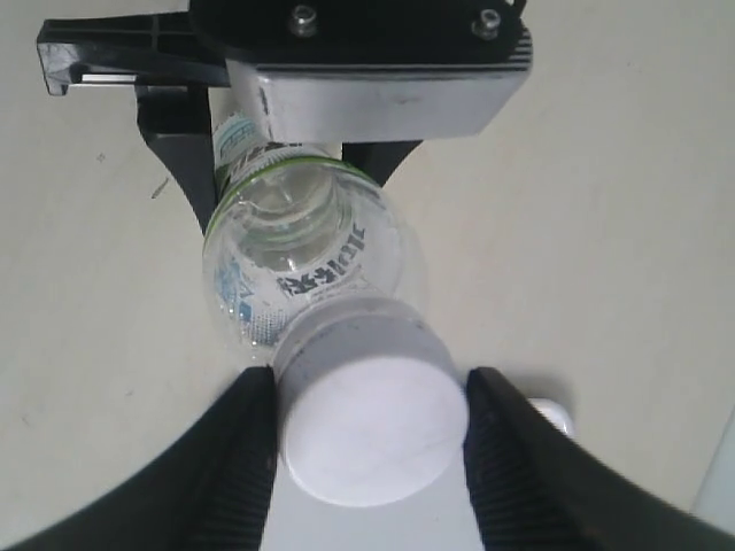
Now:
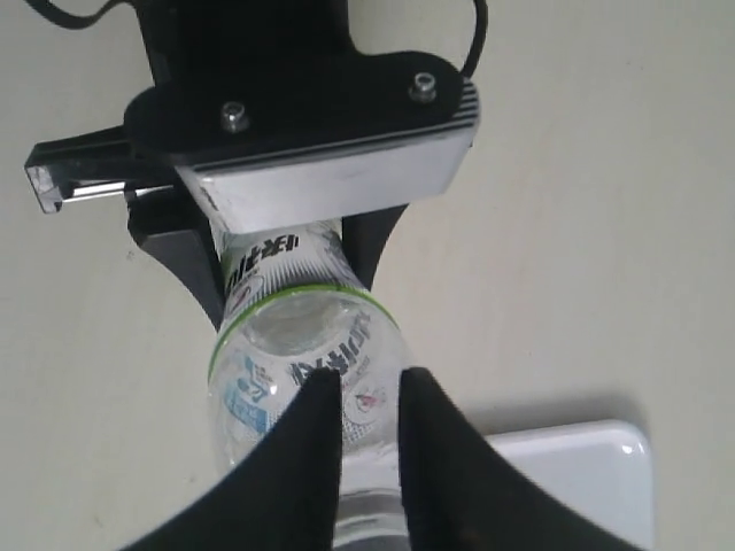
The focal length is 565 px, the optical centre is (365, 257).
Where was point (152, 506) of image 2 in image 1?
[83, 413]
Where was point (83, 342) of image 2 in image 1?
[35, 236]
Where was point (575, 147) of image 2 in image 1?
[562, 133]
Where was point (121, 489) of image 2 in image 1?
[53, 392]
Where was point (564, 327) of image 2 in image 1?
[516, 305]
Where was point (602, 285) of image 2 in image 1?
[559, 271]
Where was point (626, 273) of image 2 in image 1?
[583, 264]
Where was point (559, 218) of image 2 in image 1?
[533, 200]
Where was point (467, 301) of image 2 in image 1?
[431, 264]
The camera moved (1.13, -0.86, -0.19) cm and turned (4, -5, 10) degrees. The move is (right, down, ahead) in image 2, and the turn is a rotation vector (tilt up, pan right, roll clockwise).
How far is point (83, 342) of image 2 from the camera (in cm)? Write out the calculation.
Match in image 1: (35, 236)
Lens distortion: small
Without the rotation = (35, 236) rotated by (-4, 5, -10) degrees = (102, 326)
Disparity in x = 102 - 83 = 19 px
Pixels from centre = 102 - 365 = -263 px
Depth = (focal length * move right - pixels from centre * move ahead) / disparity = (565 * 1.13 - (-263) * (-0.19)) / 19 = (638.45 - 49.97) / 19 = 588.48 / 19 = 31.0 cm
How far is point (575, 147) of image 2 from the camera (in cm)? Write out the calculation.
Match in image 1: (562, 133)
Lens distortion: small
Without the rotation = (562, 133) rotated by (-4, 5, -10) degrees = (594, 133)
Disparity in x = 594 - 575 = 19 px
Pixels from centre = 594 - 365 = 229 px
Depth = (focal length * move right - pixels from centre * move ahead) / disparity = (565 * 1.13 - 229 * (-0.19)) / 19 = (638.45 - (-43.51)) / 19 = 681.96 / 19 = 35.9 cm
